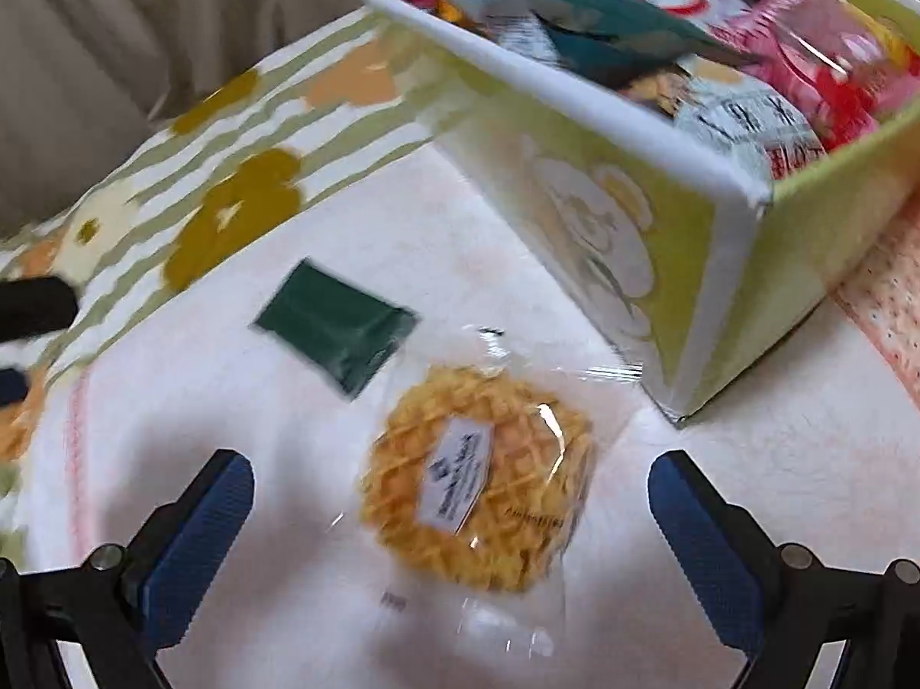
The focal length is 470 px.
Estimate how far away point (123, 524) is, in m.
0.25
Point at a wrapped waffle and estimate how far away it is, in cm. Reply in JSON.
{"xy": [478, 478], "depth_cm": 20.0}
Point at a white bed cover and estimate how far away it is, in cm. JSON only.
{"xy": [310, 565], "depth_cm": 21.3}
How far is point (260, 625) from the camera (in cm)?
20.1
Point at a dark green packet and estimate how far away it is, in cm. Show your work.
Location: (337, 325)
Opposite edges: (306, 361), (360, 289)
Size in the image = √((360 − 306)² + (361 − 289)²) = 90 px
Physical size ≈ 5.6 cm
Depth = focal length × physical size ÷ size in the image = 470 × 5.6 ÷ 90 = 29.2 cm
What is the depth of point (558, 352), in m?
0.24
